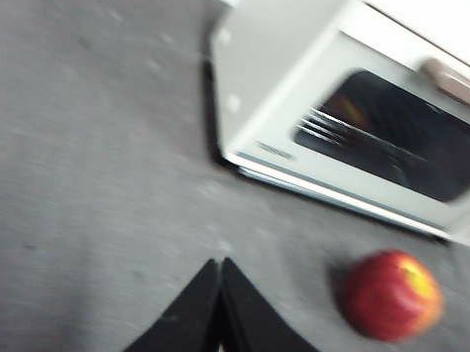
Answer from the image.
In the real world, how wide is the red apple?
0.080m

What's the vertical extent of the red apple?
0.065m

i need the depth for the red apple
0.363m

